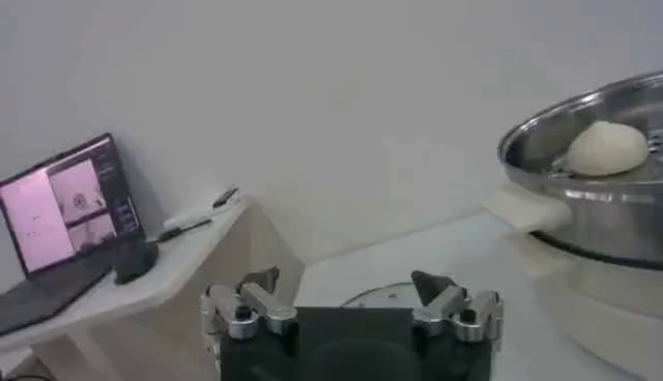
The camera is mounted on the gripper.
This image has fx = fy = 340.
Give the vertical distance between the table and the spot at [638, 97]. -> 19.9 cm
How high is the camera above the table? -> 37.9 cm
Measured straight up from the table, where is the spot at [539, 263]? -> 13.3 cm
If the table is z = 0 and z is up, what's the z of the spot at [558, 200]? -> 20.3 cm
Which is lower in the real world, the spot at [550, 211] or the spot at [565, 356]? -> The spot at [565, 356]
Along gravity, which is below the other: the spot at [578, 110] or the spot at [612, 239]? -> The spot at [612, 239]
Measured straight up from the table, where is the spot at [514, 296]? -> 0.0 cm
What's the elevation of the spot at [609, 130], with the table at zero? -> 19.4 cm
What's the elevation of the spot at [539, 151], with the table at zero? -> 17.9 cm
